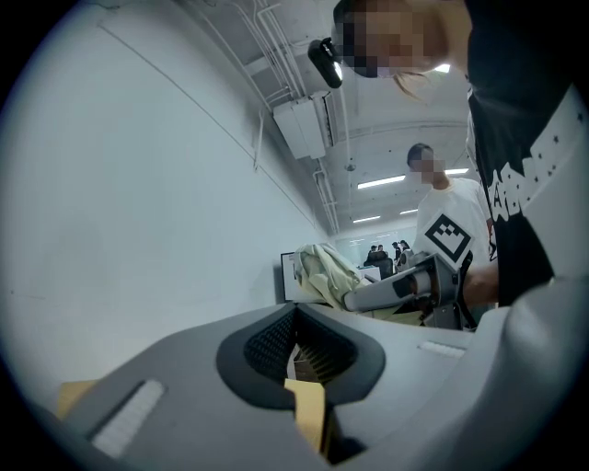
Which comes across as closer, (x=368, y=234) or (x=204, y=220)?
(x=204, y=220)

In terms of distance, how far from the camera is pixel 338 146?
2722 millimetres

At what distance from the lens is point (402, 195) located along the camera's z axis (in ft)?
16.154

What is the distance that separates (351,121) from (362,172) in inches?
75.44

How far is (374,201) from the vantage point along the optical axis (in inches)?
213.55

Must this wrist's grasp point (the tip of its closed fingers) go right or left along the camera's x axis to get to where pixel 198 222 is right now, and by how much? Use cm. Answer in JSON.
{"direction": "left", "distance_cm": 49.4}

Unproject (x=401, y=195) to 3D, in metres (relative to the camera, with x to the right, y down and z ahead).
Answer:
(4.582, -1.736, 4.948)

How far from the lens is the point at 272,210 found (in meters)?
1.444

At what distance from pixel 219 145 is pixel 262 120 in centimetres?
90.4

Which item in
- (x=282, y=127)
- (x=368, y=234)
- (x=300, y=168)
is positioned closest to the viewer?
(x=282, y=127)

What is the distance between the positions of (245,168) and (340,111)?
6.615 feet

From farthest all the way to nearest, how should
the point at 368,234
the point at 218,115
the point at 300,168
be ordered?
1. the point at 368,234
2. the point at 300,168
3. the point at 218,115

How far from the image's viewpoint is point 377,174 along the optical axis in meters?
3.682

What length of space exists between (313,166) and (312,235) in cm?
162.6

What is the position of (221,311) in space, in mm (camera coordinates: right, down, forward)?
(-388, 403, 641)

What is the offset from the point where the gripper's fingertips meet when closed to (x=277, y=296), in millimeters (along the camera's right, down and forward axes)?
(-160, 503, 1100)

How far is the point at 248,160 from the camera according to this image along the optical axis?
113.4 cm

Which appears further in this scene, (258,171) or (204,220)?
(258,171)

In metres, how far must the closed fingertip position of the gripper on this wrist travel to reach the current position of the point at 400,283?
0.121

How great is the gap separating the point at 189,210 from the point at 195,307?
1.519 ft

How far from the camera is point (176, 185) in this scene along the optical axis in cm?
51.8

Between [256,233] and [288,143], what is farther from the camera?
[288,143]

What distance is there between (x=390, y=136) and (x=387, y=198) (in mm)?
3404

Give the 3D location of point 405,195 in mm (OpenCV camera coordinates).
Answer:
(4736, -1735, 4883)

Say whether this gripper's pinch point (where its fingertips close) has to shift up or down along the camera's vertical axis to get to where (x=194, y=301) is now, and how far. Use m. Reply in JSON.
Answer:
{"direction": "down", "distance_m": 0.244}

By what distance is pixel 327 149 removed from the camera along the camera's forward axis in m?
2.800

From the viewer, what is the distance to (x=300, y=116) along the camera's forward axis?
139.0 cm
